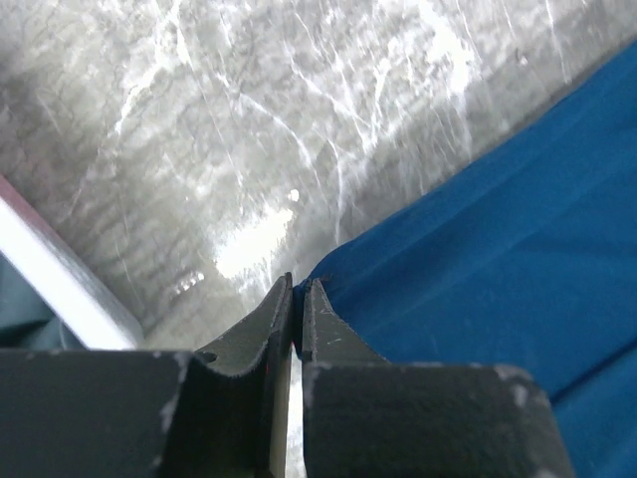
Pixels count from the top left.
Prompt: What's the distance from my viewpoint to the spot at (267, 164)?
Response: The depth is 25.6 centimeters.

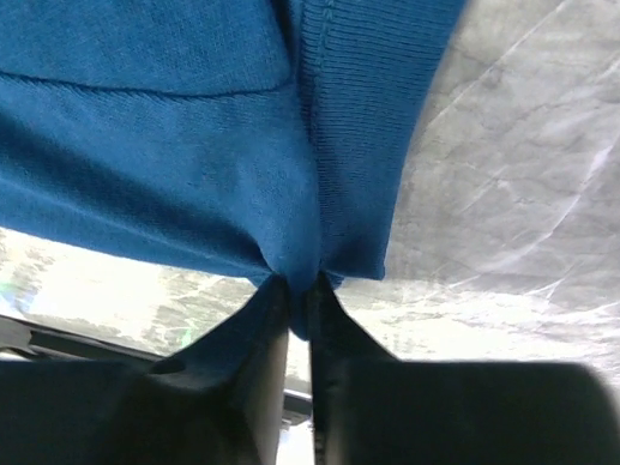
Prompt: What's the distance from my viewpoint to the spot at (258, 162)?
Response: The depth is 10.1 centimeters.

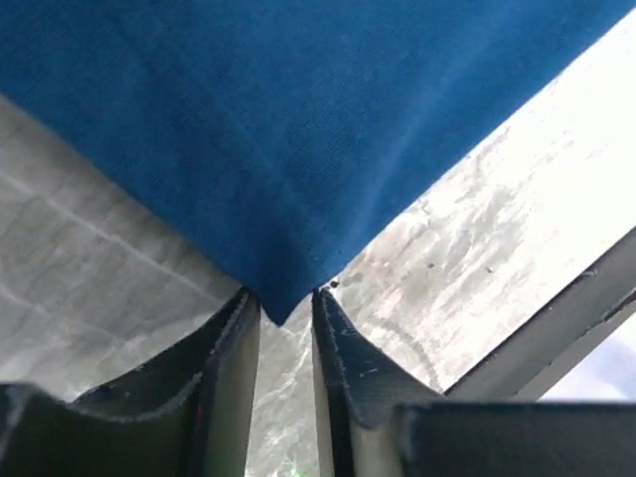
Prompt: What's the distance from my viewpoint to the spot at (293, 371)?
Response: The depth is 19.2 centimeters.

